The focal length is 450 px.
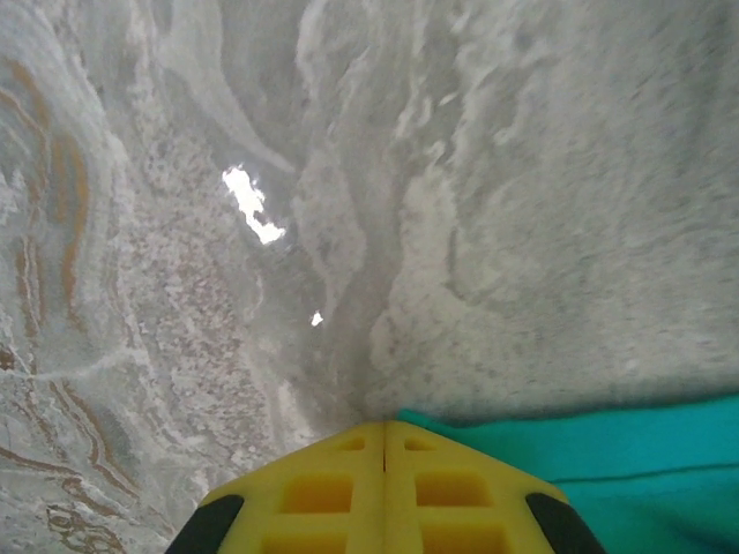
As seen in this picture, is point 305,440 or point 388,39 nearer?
point 388,39

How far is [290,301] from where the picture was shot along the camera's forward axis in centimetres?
8.7

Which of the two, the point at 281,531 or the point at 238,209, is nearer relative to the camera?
the point at 281,531

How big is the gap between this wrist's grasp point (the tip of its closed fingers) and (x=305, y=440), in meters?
0.02

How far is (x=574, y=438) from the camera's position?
0.284 ft

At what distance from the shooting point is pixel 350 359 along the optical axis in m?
0.09

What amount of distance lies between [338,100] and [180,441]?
0.08m

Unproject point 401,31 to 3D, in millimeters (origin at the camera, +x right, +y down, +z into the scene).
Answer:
(4, -37, 68)

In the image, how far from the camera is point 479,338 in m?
0.08

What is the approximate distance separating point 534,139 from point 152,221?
0.07 m

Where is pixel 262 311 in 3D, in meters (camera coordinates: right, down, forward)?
(-0.022, 0.006, 0.088)

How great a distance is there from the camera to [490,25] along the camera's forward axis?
2.60 inches

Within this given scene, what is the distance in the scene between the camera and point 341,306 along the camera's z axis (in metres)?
0.09

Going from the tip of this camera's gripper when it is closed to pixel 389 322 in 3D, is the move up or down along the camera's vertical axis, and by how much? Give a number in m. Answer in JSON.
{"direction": "up", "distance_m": 0.027}

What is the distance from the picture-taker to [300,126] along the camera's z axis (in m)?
0.07

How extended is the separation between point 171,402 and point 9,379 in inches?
1.61

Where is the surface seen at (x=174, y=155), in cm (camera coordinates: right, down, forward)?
(-3.6, -2.2, 8.0)

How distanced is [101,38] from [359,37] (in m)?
0.04

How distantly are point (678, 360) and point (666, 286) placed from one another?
15mm

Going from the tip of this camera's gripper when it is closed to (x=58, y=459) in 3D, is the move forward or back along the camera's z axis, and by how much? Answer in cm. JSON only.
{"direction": "forward", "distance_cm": 1.9}

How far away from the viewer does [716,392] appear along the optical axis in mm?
80

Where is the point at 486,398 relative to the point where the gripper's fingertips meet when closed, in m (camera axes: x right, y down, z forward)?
(0.020, -0.012, -0.005)

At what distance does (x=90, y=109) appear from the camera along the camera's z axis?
7.9cm

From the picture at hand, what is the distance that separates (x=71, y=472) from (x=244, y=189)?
0.09 m
